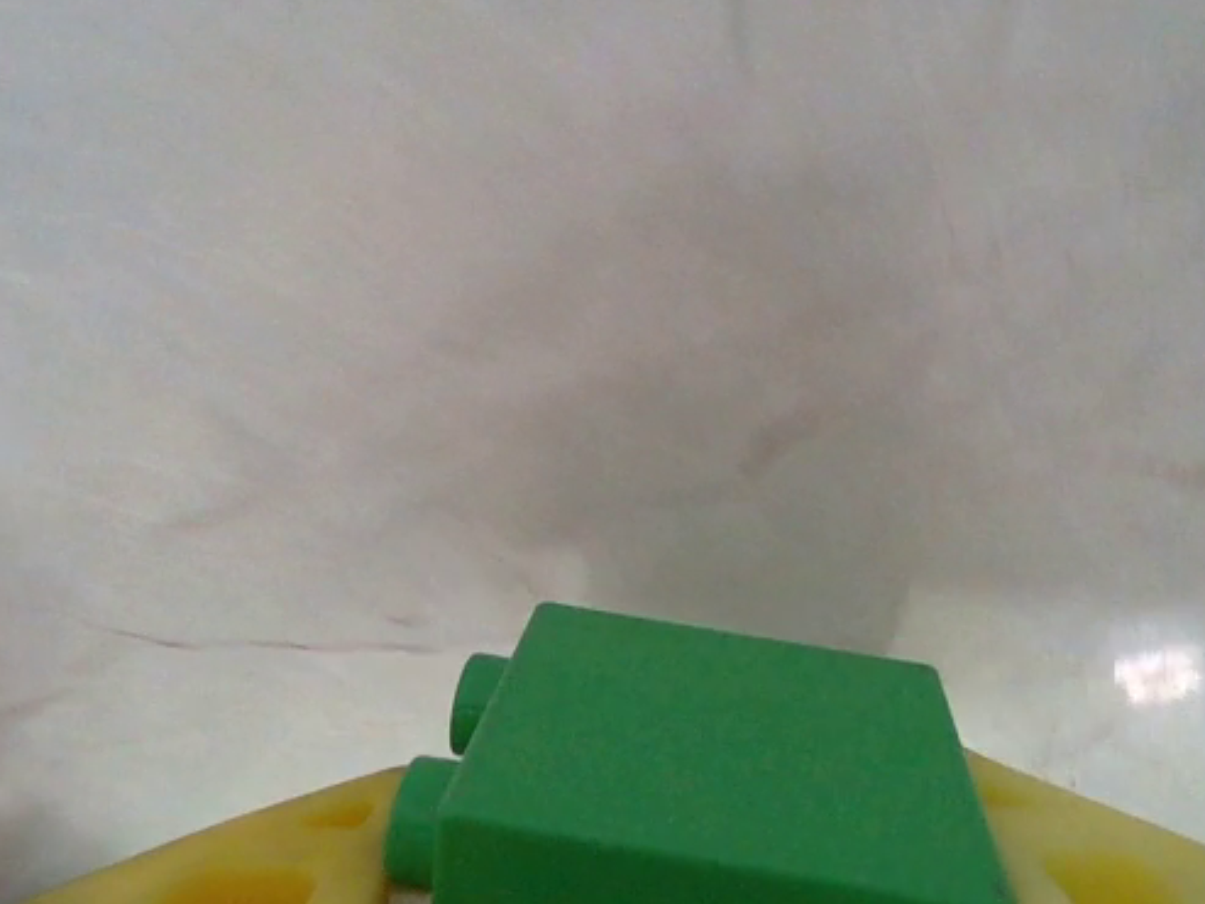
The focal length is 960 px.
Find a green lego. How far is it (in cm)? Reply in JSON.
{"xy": [695, 829], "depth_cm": 6.5}
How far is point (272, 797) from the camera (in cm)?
13.6
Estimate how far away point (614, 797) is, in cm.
6.7
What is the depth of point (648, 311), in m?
0.114
